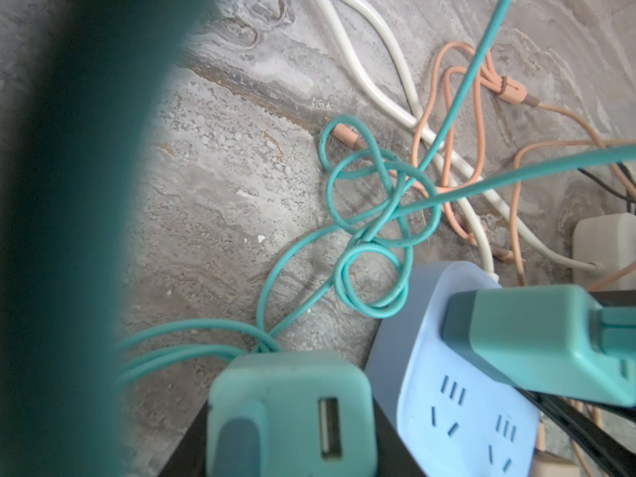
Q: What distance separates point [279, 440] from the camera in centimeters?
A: 6.1 centimeters
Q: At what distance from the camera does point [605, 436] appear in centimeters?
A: 13.9 centimeters
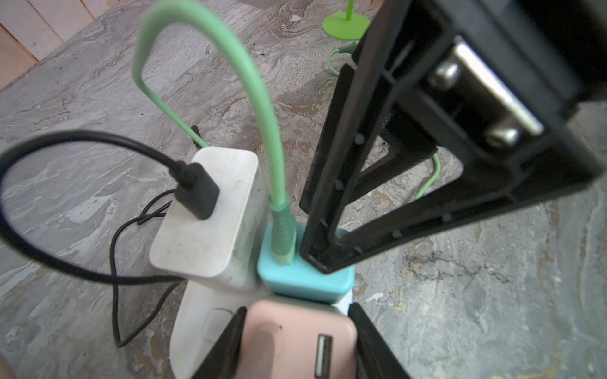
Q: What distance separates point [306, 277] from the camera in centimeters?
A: 8.5 centimeters
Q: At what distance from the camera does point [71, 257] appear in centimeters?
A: 16.7 centimeters
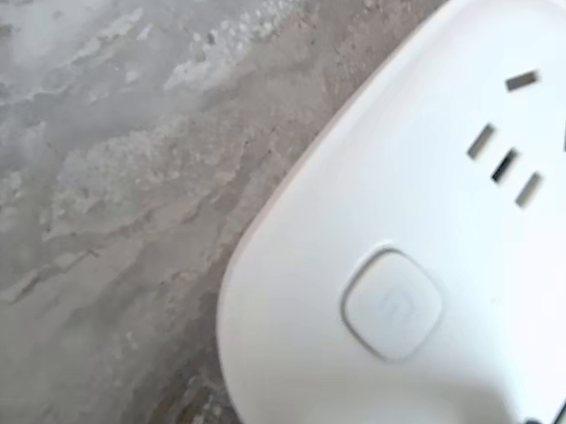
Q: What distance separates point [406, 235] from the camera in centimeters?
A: 9.3 centimeters
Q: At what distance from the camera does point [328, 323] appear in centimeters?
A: 9.3 centimeters
